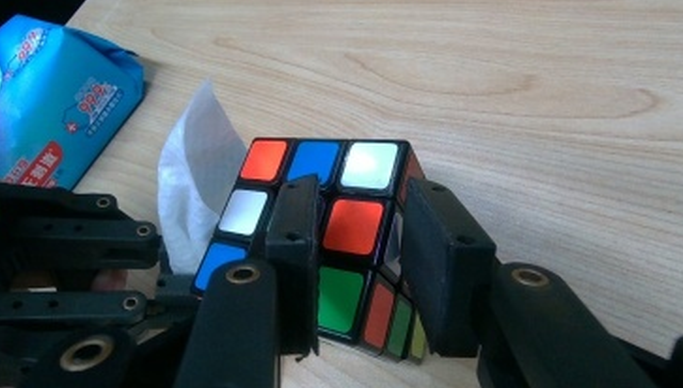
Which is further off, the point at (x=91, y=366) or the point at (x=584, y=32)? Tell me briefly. Farther: the point at (x=584, y=32)
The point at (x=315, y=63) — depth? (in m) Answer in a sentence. The point at (x=315, y=63) sits about 0.232 m away.
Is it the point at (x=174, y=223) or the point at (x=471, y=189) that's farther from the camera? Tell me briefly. The point at (x=471, y=189).
